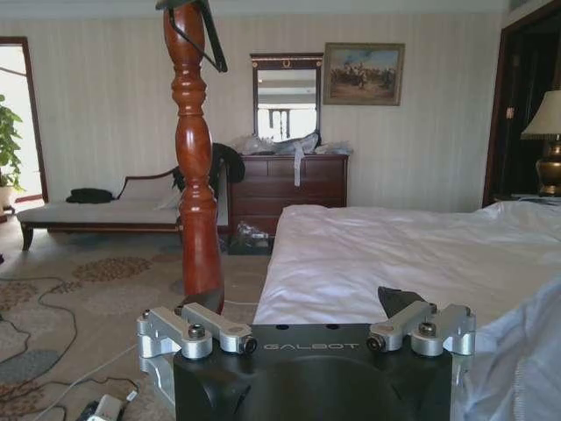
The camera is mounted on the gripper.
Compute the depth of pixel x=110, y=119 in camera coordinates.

approx. 3.78 m

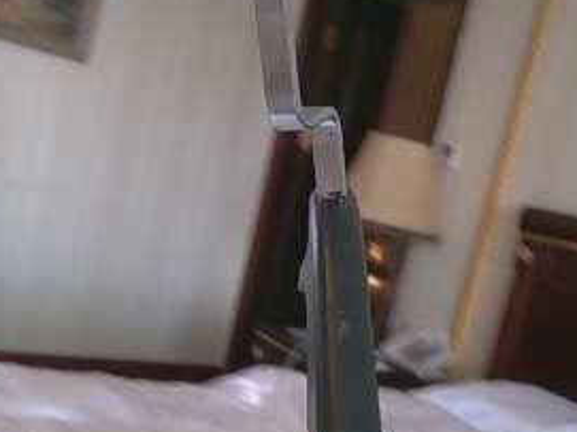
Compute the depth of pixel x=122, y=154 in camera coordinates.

approx. 3.86 m

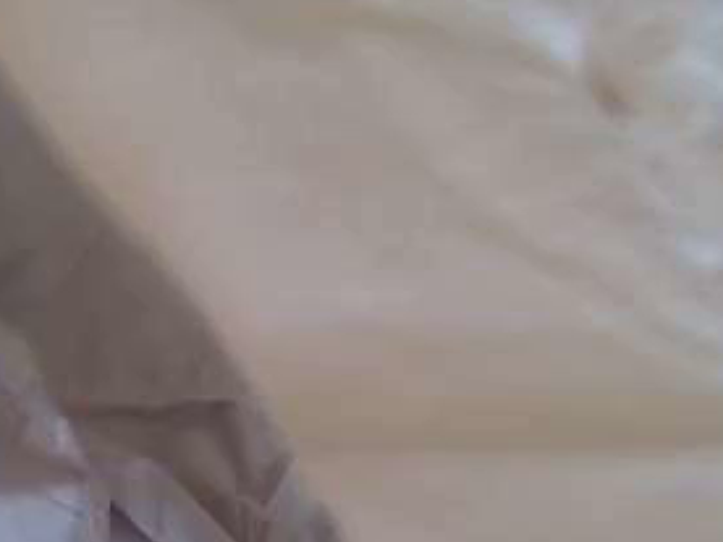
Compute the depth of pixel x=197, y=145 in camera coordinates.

approx. 0.47 m

